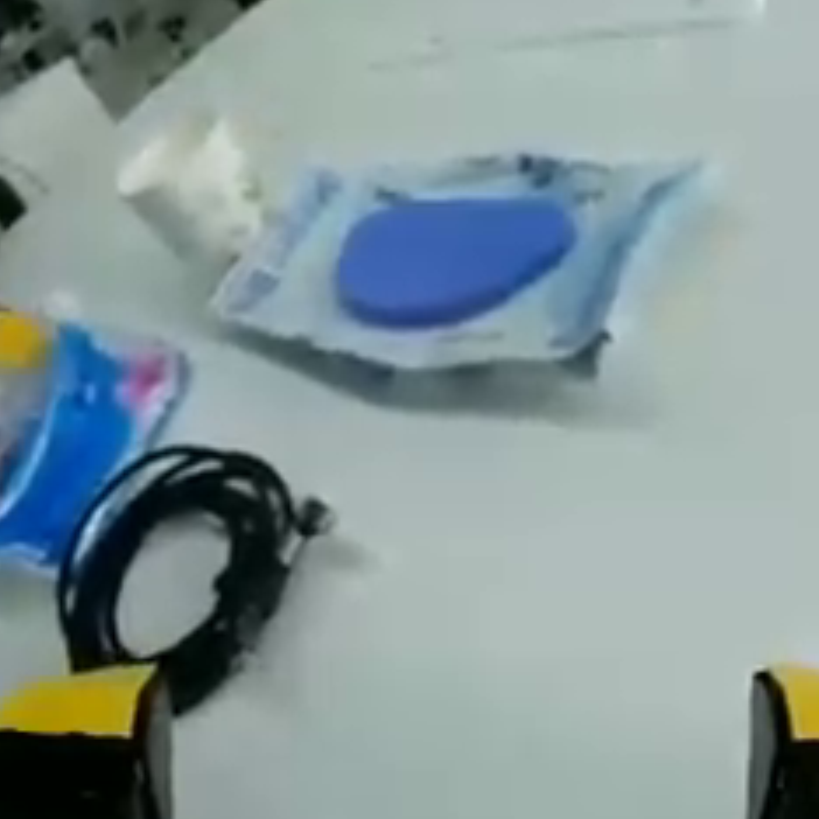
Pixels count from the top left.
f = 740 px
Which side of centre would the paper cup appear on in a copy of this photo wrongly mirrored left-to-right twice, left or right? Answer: left
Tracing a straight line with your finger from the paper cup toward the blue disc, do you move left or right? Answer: right
